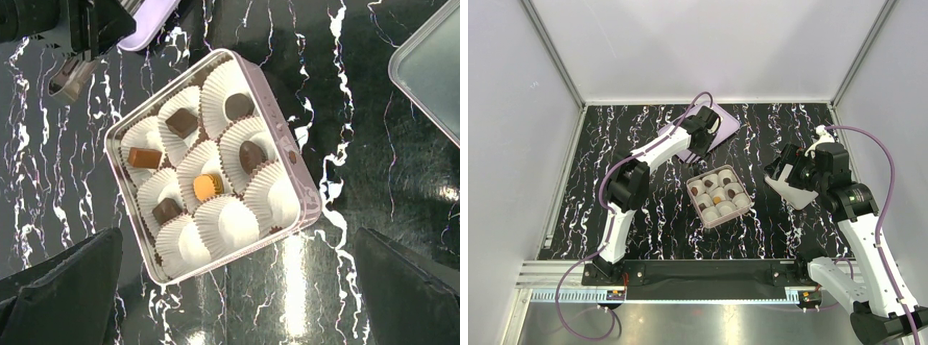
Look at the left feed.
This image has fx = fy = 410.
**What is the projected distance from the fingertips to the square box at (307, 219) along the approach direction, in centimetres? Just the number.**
12.9

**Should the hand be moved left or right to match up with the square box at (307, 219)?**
right

